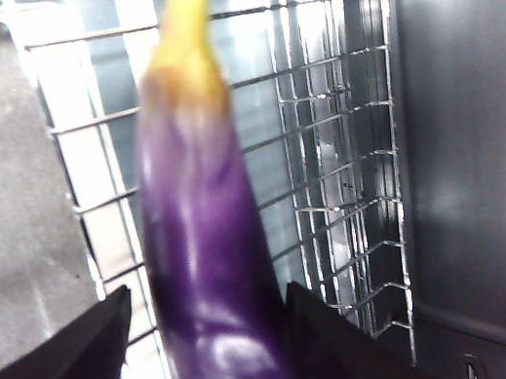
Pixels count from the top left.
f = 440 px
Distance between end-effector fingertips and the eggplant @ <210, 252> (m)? 0.018 m
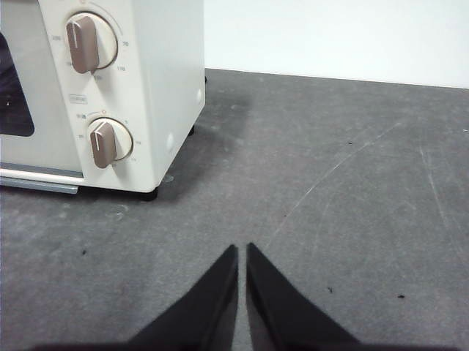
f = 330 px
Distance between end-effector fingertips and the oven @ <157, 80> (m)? 0.182 m
